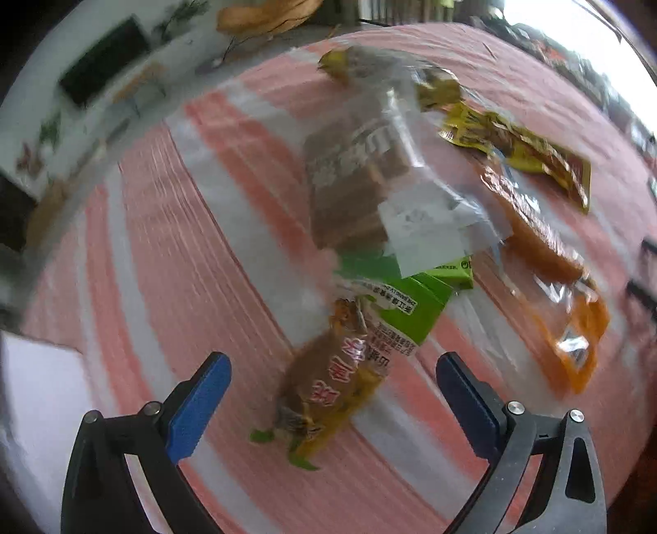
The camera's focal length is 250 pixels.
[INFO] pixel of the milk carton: No milk carton in view
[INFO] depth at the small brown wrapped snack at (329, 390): 11 centimeters
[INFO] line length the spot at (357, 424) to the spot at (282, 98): 29 centimeters
